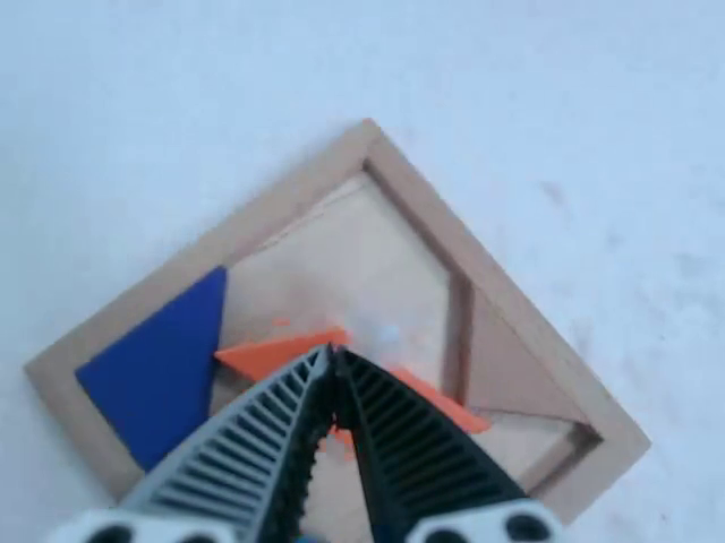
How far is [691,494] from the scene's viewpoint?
14.5 cm

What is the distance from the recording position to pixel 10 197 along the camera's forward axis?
0.154 metres

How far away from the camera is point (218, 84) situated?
16.5 cm

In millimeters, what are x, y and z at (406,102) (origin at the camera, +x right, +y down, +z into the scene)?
(14, -56, 167)

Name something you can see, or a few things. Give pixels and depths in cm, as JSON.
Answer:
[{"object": "wooden tray", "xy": [499, 294], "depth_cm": 15.2}]

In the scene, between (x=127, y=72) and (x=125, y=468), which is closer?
(x=125, y=468)

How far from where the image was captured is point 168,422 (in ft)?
0.445

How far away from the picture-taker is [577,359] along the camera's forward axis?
14.7cm

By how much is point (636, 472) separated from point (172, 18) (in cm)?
20.0

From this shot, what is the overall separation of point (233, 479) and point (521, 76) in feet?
0.496

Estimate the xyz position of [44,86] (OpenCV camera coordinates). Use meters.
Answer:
(-0.101, -0.059, 0.162)

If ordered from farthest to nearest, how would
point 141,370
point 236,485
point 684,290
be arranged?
point 684,290 → point 141,370 → point 236,485

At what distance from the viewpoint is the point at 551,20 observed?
176 mm

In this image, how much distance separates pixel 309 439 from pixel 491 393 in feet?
0.208

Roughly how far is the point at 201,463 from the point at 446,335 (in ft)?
0.269

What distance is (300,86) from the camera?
6.56 inches

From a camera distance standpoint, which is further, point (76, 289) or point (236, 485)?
point (76, 289)

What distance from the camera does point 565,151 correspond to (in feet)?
0.546
